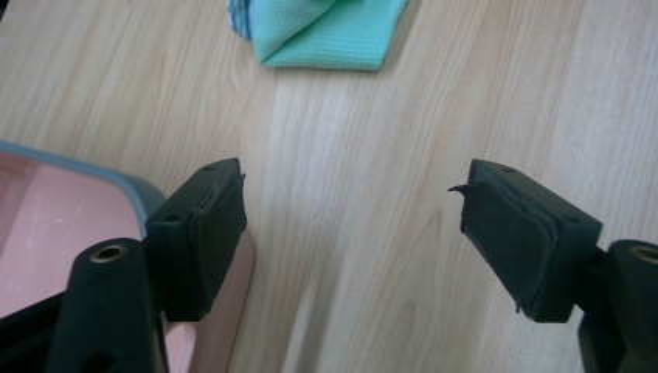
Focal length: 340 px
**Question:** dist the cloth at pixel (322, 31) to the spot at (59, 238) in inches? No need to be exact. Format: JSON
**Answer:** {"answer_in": 10}

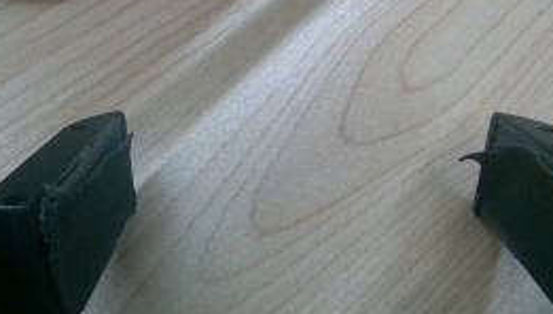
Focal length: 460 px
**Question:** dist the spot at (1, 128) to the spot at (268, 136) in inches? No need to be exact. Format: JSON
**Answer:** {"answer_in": 3}

